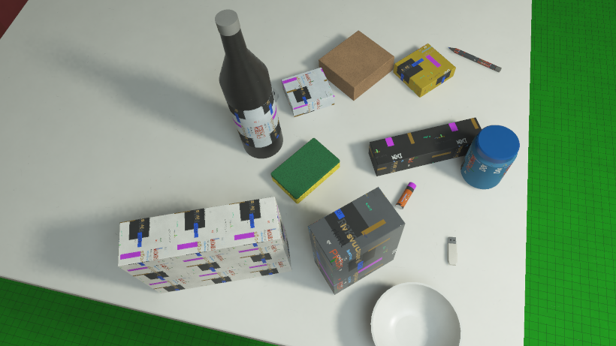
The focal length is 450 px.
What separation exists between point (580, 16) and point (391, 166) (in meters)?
1.722

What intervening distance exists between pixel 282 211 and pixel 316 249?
0.548 feet

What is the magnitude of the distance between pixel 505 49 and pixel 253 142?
1.801 feet

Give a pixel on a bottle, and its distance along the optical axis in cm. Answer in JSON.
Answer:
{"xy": [248, 91], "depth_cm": 66.3}

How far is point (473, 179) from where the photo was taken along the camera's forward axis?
0.750 meters

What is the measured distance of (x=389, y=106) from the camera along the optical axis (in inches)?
34.08

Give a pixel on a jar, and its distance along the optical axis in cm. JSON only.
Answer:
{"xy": [490, 156], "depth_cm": 68.4}

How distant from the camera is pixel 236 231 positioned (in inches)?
23.56

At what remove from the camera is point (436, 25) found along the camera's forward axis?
37.63 inches

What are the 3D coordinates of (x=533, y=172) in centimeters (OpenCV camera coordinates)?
(82.2, -0.2, 163.2)

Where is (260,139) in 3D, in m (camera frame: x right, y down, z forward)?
(-0.082, -0.057, 0.775)

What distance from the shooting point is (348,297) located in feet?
2.302

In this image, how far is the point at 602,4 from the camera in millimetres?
1988

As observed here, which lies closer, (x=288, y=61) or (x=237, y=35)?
(x=237, y=35)

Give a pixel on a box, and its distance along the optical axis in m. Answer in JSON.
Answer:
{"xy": [424, 70], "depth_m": 0.867}

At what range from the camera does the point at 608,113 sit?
5.662ft

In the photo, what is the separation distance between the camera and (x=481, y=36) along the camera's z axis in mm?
933

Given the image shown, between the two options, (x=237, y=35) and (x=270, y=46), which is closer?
(x=237, y=35)

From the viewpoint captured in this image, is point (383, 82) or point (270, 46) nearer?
point (383, 82)

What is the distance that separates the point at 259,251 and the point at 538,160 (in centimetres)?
138.7
